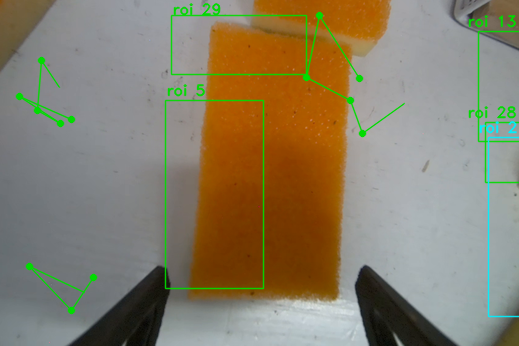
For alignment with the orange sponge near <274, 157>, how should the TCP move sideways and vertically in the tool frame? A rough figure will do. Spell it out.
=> One centimetre right, four centimetres up.
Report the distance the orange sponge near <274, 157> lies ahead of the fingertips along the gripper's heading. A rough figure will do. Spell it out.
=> Three centimetres.
